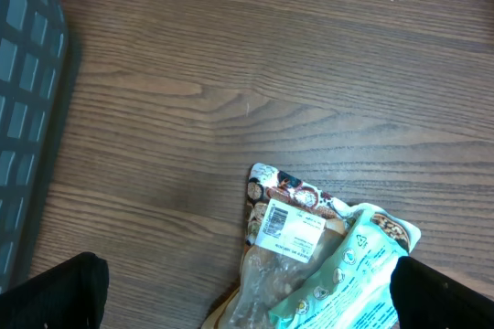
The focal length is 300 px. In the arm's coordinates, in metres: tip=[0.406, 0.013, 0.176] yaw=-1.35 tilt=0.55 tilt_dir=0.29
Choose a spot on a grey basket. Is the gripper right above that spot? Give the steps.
Grey basket: pixel (9, 32)
Going straight down, the gripper lands at: (252, 223)
Gap right in the picture ~ -0.156 m
Gap up in the picture ~ 0.125 m
Picture right, in the arm's axes = (cos(yaw), sin(yaw)) = (cos(-1.35), sin(-1.35)) = (0.219, -0.976)
Picture up, in the arm's axes = (-sin(yaw), cos(yaw)) = (0.976, 0.219)
Move = gap right * picture right + gap up * picture up = -0.156 * (0.219, -0.976) + 0.125 * (0.976, 0.219) = (0.088, 0.180) m
Target = tip + move = (0.406, 0.013) + (0.088, 0.180) = (0.494, 0.193) m
Distance to move = sqrt(0.088**2 + 0.180**2) = 0.200 m
Lined up (within 0.02 m)? 0.200 >= 0.02, so no
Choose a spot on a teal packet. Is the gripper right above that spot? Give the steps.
Teal packet: pixel (340, 300)
Going straight down, the gripper lands at: (252, 223)
Gap right in the picture ~ 0.068 m
Gap up in the picture ~ -0.054 m
Picture right, in the arm's axes = (cos(yaw), sin(yaw)) = (cos(-1.35), sin(-1.35)) = (0.219, -0.976)
Picture up, in the arm's axes = (-sin(yaw), cos(yaw)) = (0.976, 0.219)
Move = gap right * picture right + gap up * picture up = 0.068 * (0.219, -0.976) + (-0.054) * (0.976, 0.219) = (-0.038, -0.078) m
Target = tip + move = (0.406, 0.013) + (-0.038, -0.078) = (0.368, -0.065) m
Distance to move = sqrt((-0.038)**2 + (-0.078)**2) = 0.087 m
Lined up (within 0.02 m)? 0.087 >= 0.02, so no
